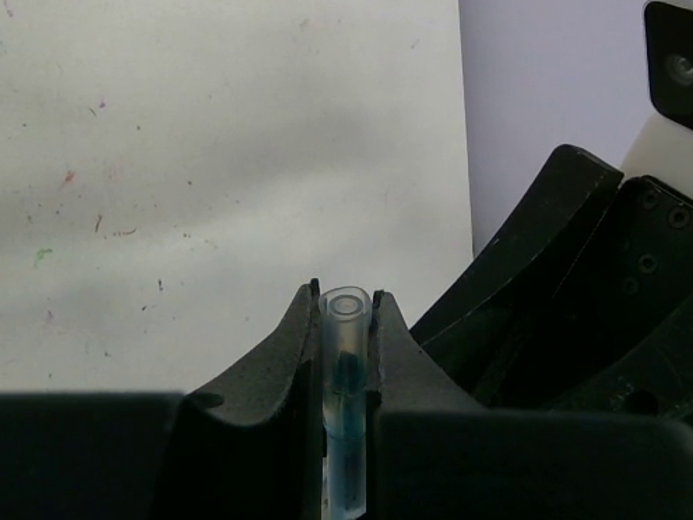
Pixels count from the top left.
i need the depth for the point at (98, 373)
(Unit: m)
I'd say 0.297 m.
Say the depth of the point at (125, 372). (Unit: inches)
About 12.2 in.
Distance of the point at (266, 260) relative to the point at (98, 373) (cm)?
Just about 13.6 cm.
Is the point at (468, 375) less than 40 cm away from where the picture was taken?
Yes
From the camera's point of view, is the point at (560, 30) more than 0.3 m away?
Yes
